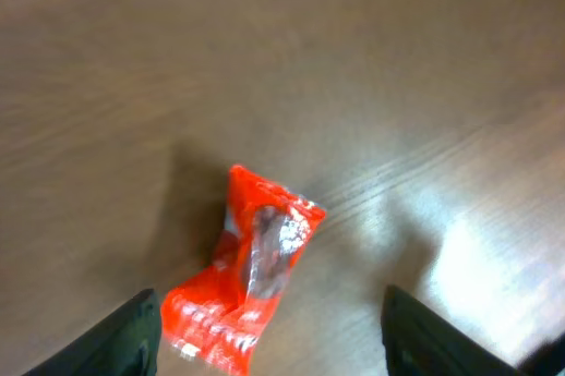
sideways and up-down gripper shift to the red snack packet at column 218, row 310	41 mm left; 136 mm down
forward reach from the jaw tips to the red snack packet	130 mm
